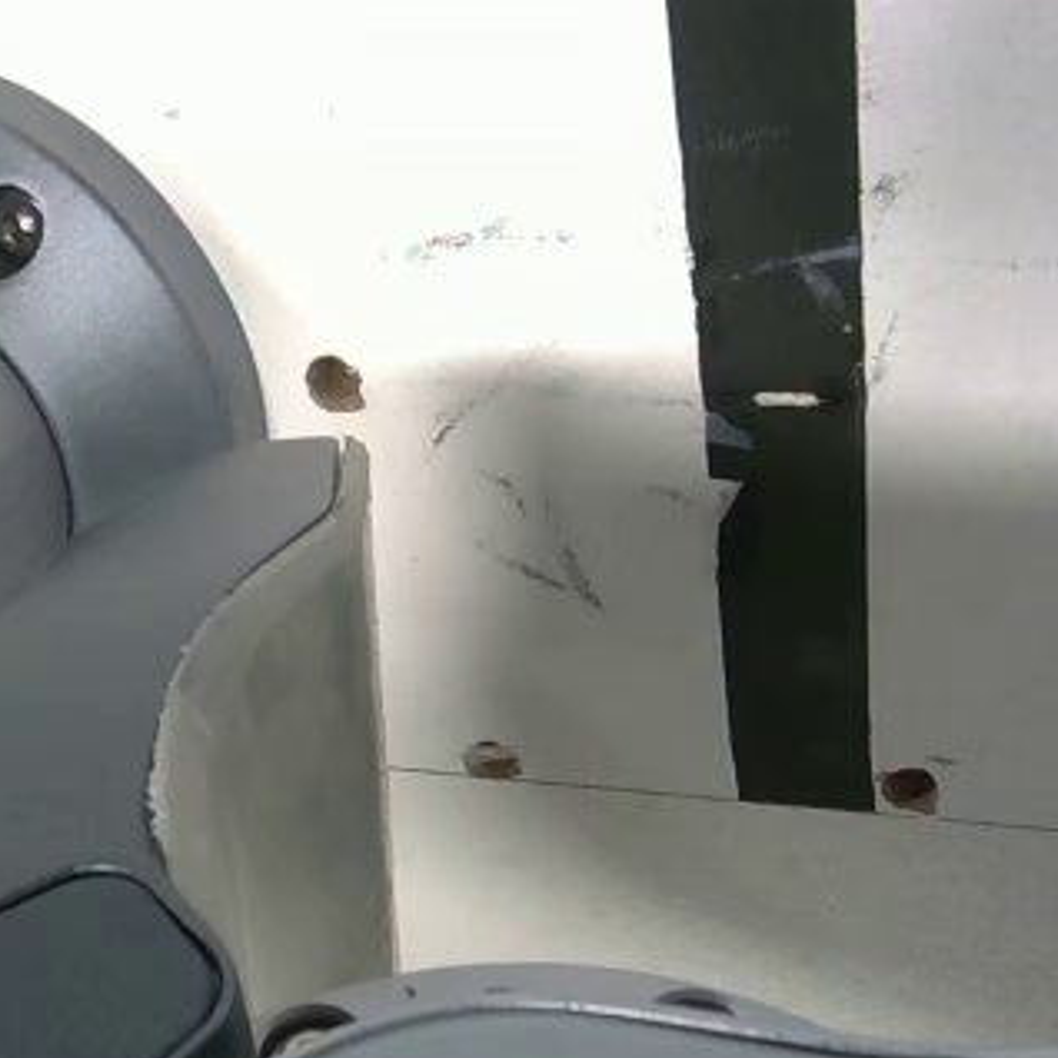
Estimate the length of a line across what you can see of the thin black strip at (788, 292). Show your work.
Actual span ≈ 1.9 cm
Edge pixels: (698, 297), (860, 289)
Span in the image = √((860 - 698)² + (297 - 289)²) = 162 px
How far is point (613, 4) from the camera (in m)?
0.15
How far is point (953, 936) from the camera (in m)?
0.20
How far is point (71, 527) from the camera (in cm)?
19.5
